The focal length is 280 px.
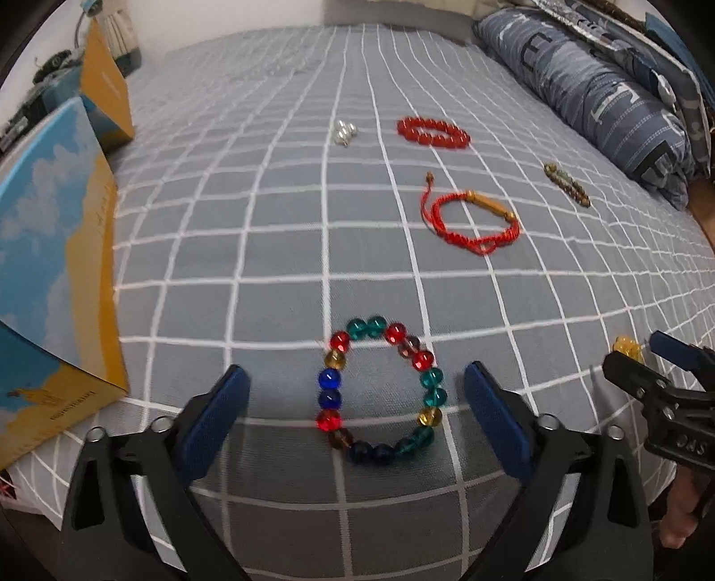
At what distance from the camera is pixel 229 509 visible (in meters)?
0.078

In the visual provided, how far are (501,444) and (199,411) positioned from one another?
98 millimetres

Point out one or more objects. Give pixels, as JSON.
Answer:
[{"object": "multicoloured bead bracelet", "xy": [380, 391]}]

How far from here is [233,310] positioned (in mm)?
132

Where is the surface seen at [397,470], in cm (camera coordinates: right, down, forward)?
(1.7, 7.3, 9.5)

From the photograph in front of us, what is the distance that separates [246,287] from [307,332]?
0.141ft

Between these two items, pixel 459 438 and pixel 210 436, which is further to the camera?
pixel 459 438

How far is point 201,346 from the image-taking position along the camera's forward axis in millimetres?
120

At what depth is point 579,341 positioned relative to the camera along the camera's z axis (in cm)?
13.2

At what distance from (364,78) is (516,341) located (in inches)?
19.50

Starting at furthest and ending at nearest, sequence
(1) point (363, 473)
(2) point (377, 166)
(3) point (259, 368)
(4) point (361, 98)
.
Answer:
(4) point (361, 98) > (2) point (377, 166) > (3) point (259, 368) > (1) point (363, 473)

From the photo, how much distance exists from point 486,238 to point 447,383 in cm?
9.5

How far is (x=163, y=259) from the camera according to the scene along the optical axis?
0.477 ft

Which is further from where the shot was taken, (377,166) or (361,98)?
(361,98)

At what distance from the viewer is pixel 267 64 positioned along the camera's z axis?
0.465 meters

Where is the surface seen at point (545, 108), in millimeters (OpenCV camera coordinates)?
(508, -492, 473)

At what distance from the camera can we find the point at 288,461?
9.4cm

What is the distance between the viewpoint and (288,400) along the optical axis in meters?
0.110
